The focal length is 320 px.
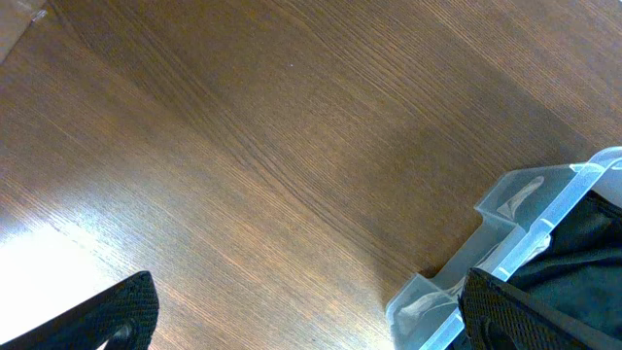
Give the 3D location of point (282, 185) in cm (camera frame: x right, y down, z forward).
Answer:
(-3.5, 1.1, 37.7)

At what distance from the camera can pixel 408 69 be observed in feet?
1.214

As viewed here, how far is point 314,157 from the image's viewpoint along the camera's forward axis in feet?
1.231

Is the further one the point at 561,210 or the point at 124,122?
the point at 124,122

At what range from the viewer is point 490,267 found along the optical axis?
0.837 ft

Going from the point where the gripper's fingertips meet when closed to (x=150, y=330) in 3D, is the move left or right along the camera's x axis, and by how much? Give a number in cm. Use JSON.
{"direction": "left", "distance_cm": 4.6}

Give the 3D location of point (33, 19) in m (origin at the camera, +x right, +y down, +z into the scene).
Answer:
(-0.329, -0.184, 0.370)

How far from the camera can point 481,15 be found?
1.202 ft

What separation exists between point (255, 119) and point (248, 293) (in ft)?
0.690

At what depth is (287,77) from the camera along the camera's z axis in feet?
1.217

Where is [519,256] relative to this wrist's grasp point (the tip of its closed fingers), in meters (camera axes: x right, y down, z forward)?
(0.166, 0.030, 0.154)

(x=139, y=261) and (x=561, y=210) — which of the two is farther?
(x=139, y=261)

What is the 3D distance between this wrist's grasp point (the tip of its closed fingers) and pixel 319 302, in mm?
312

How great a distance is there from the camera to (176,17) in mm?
368

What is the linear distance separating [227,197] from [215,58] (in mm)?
165

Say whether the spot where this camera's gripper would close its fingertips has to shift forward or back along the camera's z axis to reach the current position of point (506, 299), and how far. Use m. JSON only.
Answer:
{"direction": "back", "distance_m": 0.021}

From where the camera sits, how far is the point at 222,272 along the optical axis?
38.2 cm

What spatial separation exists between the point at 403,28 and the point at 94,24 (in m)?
0.365

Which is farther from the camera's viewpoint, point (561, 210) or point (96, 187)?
point (96, 187)

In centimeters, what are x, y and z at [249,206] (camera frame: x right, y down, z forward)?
(-7.5, 3.7, 37.8)

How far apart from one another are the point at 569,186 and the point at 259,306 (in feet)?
1.107

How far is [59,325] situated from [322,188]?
1.050 feet

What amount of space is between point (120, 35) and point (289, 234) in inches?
12.20

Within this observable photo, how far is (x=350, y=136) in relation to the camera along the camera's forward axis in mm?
374

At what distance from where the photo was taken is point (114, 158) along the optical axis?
376 millimetres
